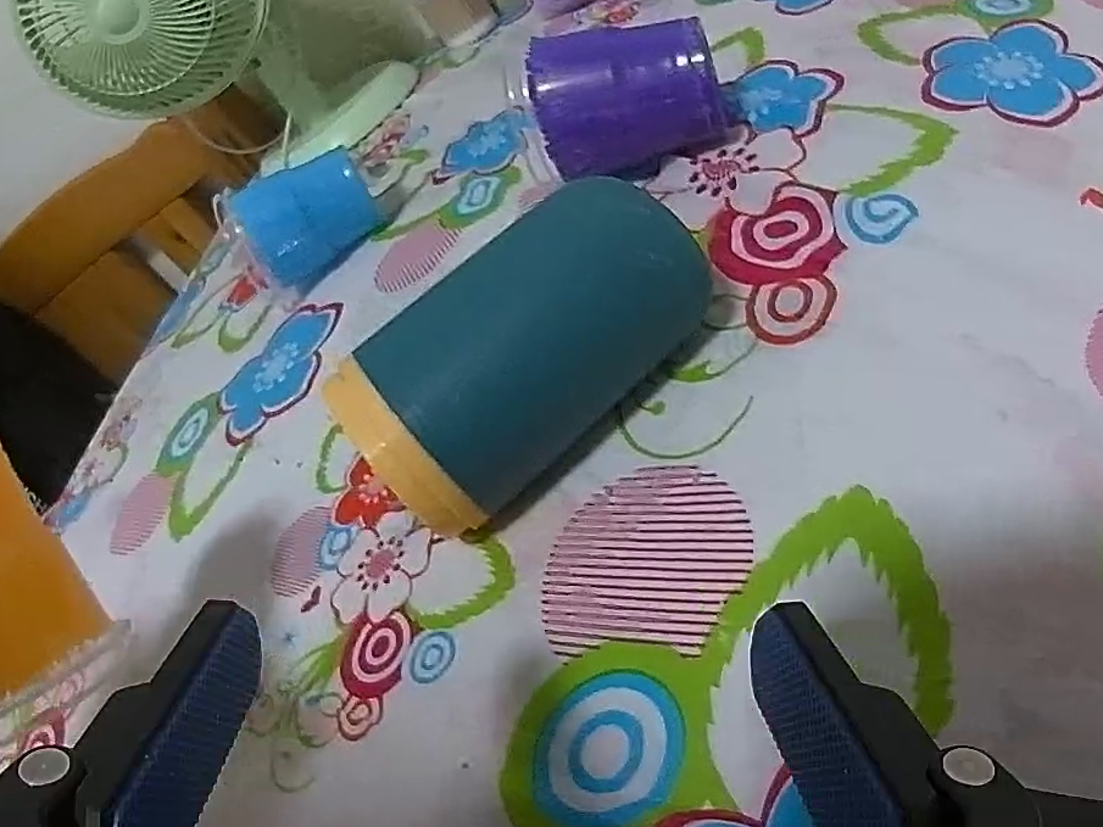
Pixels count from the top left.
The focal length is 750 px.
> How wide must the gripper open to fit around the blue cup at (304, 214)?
around 77 mm
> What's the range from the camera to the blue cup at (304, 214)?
around 386 mm
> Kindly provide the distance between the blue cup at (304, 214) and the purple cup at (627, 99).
around 196 mm
